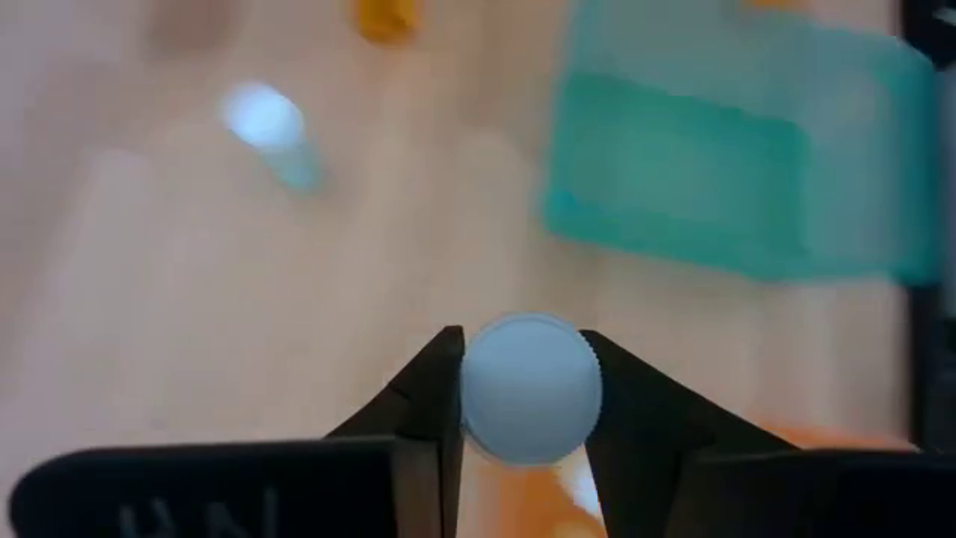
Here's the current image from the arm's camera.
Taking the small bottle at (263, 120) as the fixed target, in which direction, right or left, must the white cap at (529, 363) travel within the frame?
left
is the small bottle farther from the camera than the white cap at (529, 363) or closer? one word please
farther
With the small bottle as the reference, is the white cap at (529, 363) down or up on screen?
down
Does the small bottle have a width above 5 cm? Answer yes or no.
no
